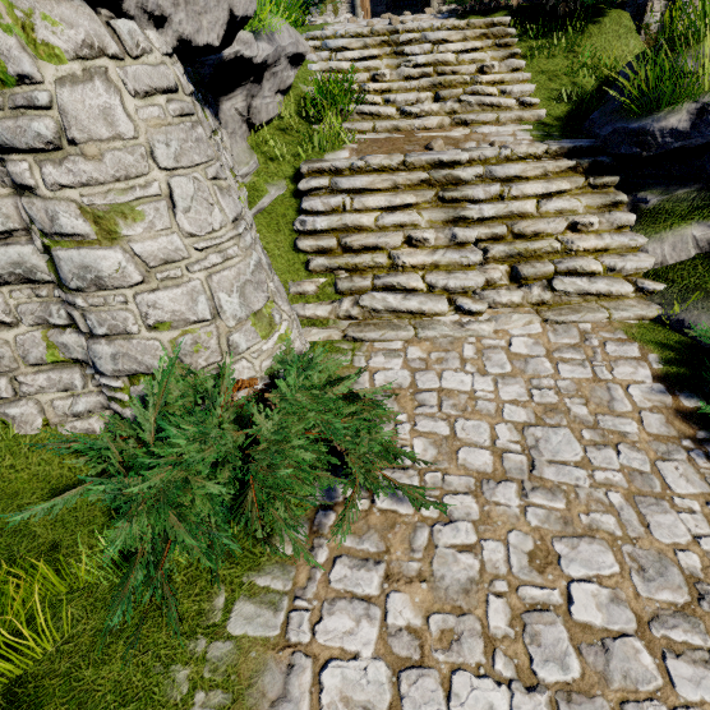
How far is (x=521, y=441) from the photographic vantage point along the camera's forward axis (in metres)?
3.96

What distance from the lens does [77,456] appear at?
158 inches

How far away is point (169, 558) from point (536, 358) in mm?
4098

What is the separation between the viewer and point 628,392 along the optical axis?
169 inches

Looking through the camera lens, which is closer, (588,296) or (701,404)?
(701,404)

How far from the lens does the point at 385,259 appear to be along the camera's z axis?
5.53m

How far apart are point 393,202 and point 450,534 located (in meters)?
4.53

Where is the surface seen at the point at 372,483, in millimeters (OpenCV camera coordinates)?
(148, 1031, 3364)

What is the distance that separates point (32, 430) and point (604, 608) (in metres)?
5.05

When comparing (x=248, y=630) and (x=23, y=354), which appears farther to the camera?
(x=23, y=354)

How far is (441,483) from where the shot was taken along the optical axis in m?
3.63

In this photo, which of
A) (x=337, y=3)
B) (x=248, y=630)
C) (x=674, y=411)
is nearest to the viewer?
(x=248, y=630)

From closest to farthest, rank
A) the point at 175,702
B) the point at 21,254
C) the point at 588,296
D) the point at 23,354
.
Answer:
the point at 175,702
the point at 21,254
the point at 23,354
the point at 588,296

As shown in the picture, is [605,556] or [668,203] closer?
[605,556]

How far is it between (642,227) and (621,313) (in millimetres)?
1553

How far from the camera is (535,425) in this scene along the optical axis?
13.4 ft

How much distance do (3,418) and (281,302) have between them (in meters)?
2.79

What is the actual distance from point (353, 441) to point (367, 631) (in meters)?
1.34

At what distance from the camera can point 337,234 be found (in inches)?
234

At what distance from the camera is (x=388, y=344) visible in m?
5.13

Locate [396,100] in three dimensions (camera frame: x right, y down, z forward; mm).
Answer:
(812, -4929, 7614)

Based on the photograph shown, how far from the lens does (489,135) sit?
6.98 m

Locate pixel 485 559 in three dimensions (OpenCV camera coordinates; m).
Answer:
(0.99, 1.53, 3.10)
